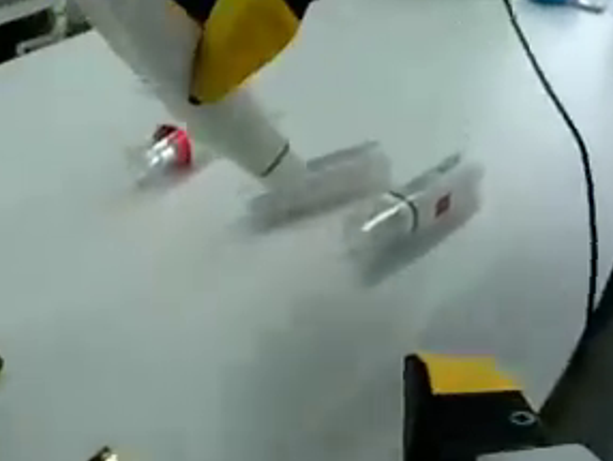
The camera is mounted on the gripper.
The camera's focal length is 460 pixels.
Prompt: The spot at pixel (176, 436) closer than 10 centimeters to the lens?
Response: no

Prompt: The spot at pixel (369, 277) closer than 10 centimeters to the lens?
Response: no

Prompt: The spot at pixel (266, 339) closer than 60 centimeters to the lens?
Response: yes

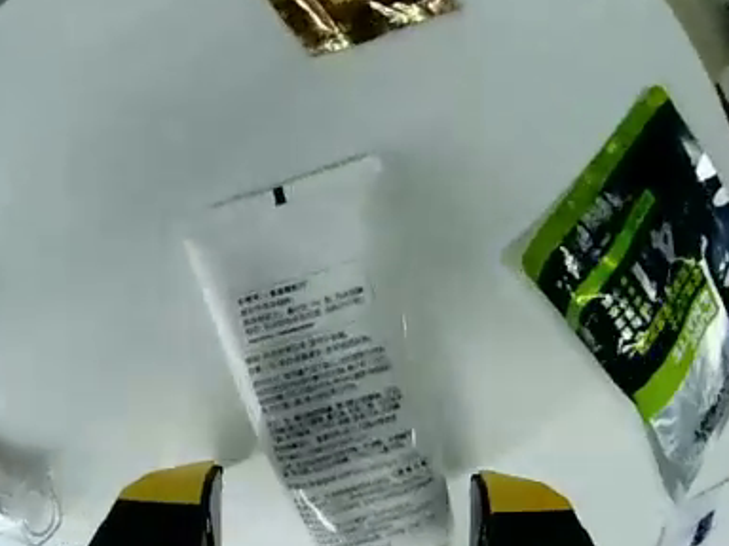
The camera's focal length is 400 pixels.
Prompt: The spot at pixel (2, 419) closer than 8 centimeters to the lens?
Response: no

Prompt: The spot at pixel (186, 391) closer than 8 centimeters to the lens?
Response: no

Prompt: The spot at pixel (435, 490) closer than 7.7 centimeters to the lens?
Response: no

